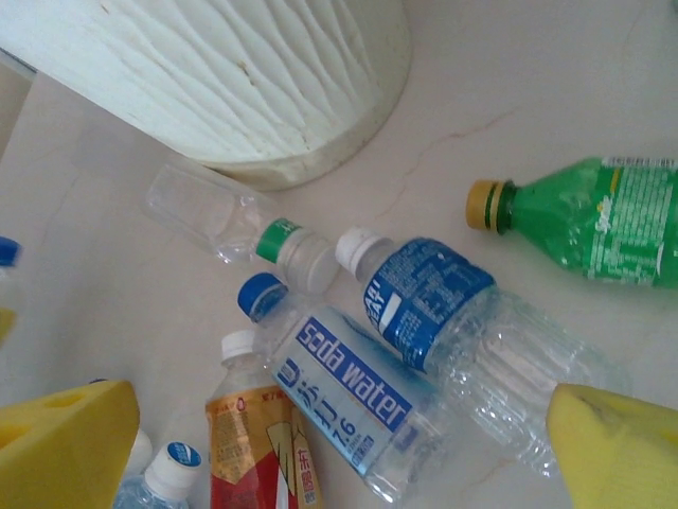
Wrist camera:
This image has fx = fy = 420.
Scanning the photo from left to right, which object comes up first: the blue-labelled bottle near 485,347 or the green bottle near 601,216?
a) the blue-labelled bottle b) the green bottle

a)

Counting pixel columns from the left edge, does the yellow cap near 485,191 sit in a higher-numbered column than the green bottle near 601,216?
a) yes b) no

b)

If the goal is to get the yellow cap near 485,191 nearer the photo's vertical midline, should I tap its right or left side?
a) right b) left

a)

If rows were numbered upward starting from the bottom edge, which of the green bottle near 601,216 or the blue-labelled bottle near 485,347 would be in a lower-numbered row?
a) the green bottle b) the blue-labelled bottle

b)

